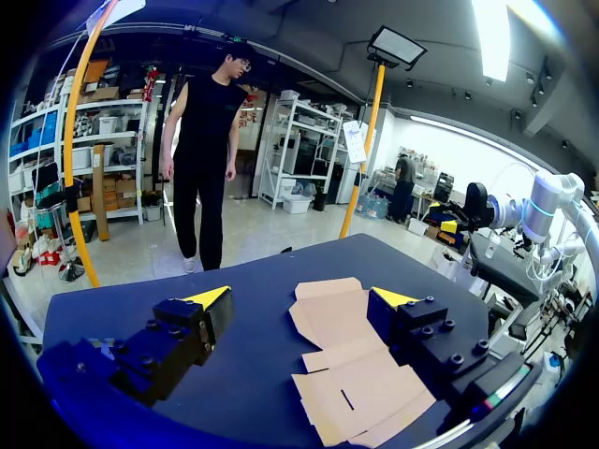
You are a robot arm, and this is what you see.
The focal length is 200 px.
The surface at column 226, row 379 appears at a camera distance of 20.7 cm.
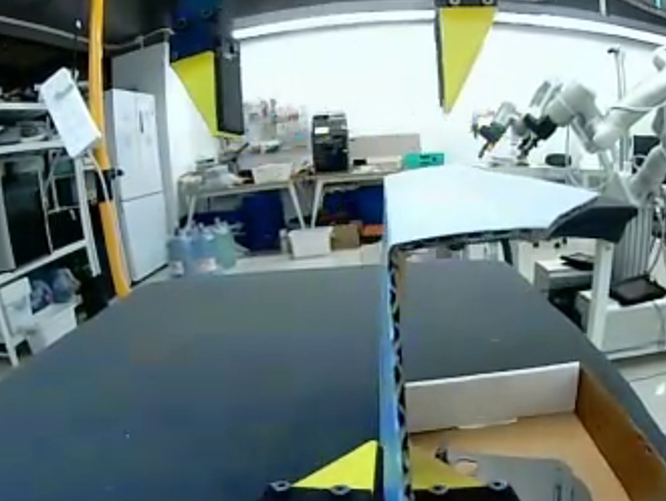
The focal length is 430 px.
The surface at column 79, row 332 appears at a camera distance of 55.1 cm.
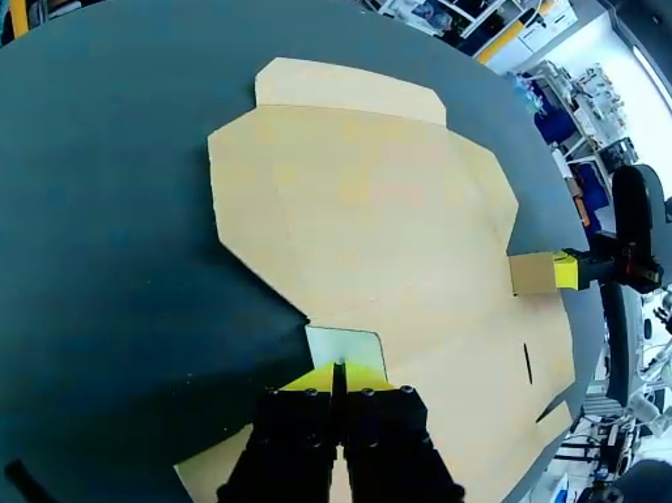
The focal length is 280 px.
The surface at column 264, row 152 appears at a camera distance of 14.5 cm.
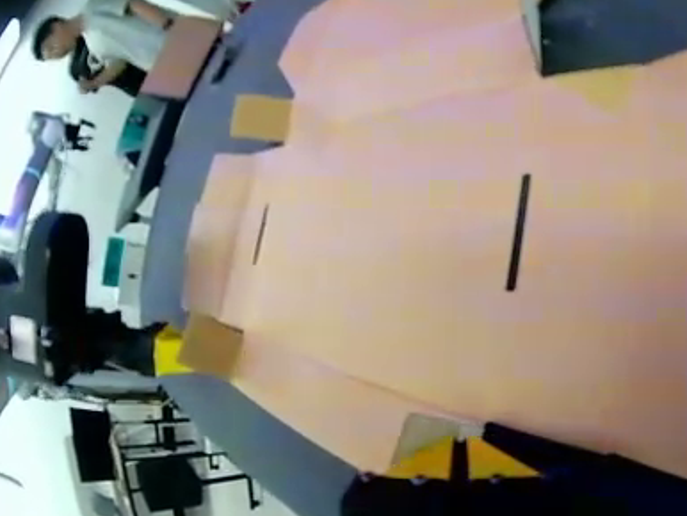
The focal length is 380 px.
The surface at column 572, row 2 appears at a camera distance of 12.0 cm.
